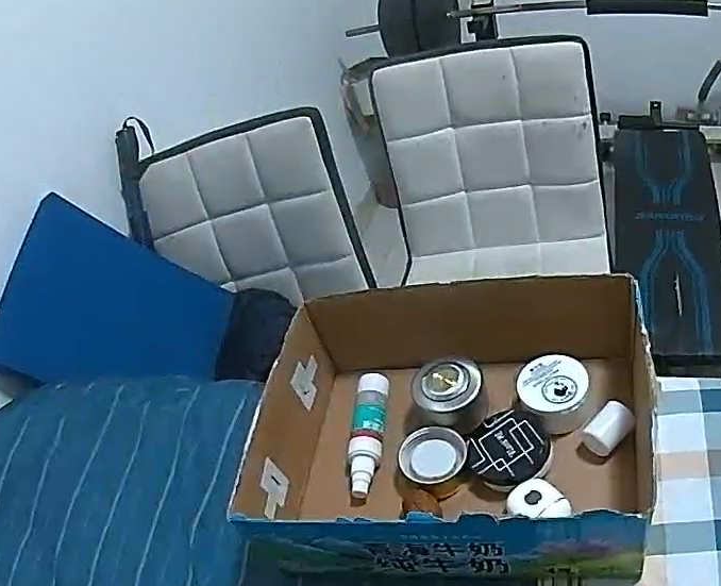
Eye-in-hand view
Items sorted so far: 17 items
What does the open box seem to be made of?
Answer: Cardboard
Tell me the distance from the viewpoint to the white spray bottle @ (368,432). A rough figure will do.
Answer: 24 inches
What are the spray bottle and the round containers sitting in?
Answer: An open cardboard box
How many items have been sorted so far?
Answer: 17 items have been sorted so far.
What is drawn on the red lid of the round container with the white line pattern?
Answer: The lid with the white line pattern is black, not red.
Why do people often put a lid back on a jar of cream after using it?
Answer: The lid helps keep the cream clean and stops it drying out.
